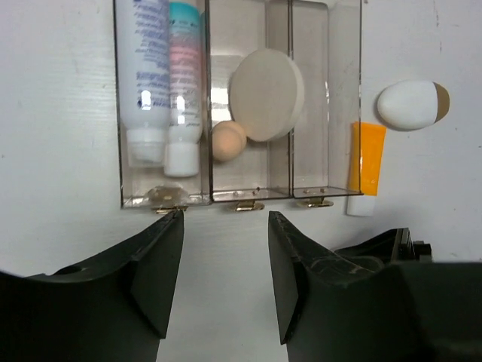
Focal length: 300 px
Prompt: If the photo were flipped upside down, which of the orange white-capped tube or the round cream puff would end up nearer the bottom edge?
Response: the round cream puff

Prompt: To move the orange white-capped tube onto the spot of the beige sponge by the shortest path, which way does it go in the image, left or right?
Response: left

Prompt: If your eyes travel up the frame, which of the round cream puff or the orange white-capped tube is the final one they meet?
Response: the round cream puff

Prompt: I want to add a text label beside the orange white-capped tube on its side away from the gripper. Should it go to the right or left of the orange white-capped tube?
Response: right

